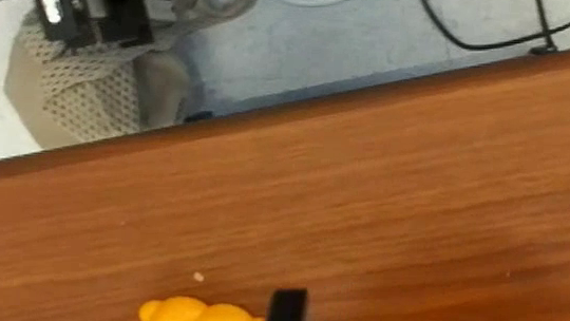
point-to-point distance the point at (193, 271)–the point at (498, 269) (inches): 6.5
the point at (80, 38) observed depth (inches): 16.5
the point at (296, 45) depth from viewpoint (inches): 47.7
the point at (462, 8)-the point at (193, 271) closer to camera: point at (193, 271)
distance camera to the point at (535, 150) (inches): 15.5
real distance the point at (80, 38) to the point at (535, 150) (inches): 9.4
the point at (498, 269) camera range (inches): 16.0
